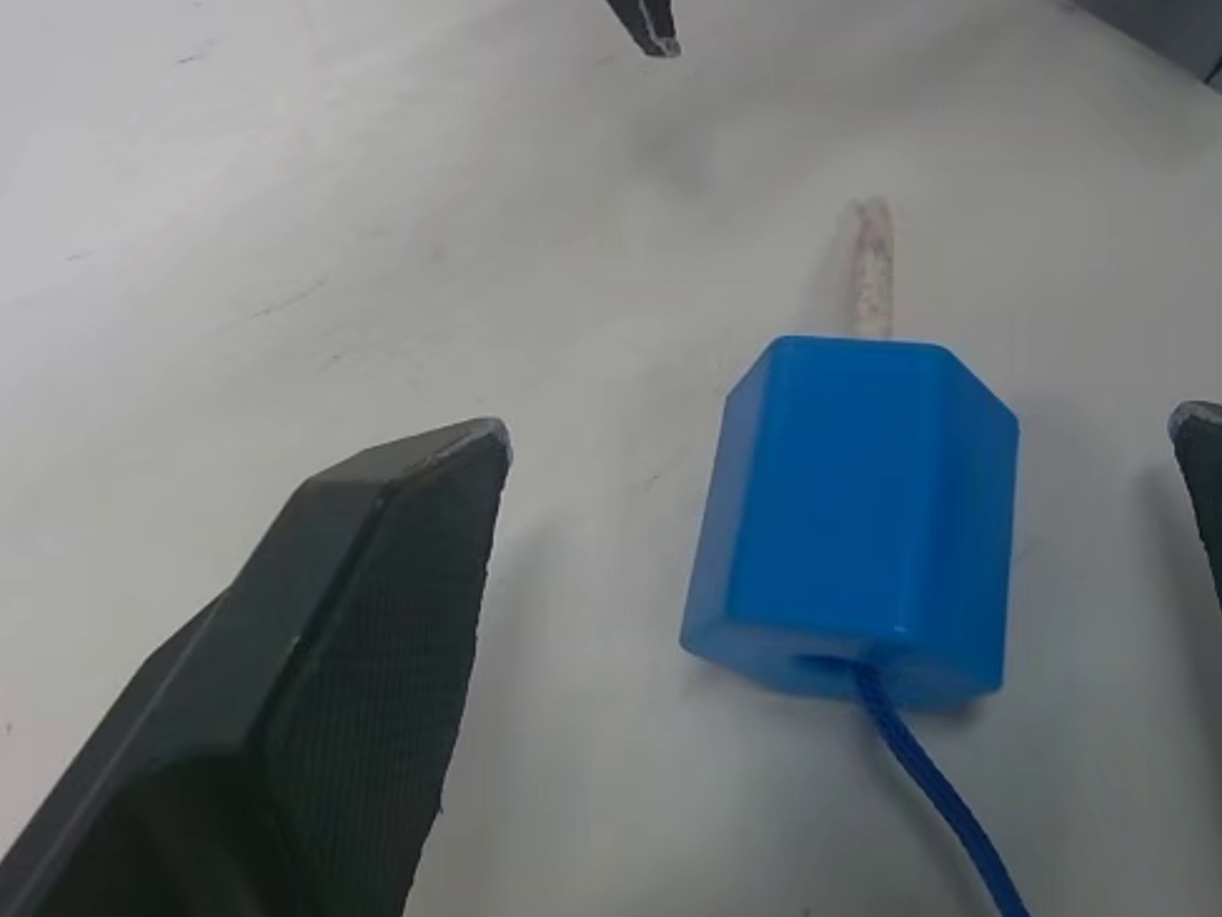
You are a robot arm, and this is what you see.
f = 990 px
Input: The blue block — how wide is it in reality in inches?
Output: 1.2 inches.
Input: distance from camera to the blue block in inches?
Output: 3.4 inches.
